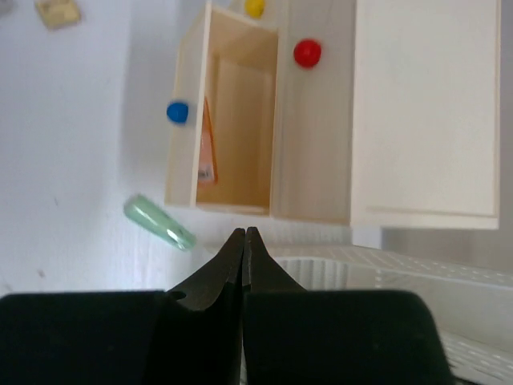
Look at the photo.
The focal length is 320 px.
### In the wrist camera image, does the blue knob at x=179, y=108 need to be moved right or left to be at the red knob at x=309, y=50?
Right

### Which direction on screen, down or up, brings the blue knob at x=179, y=108 to the red knob at x=309, y=50?
Up

### Would the fingertips end up short of the blue knob at x=179, y=108 if the gripper moved forward exactly 6.1 inches? Reply YES or NO.
NO

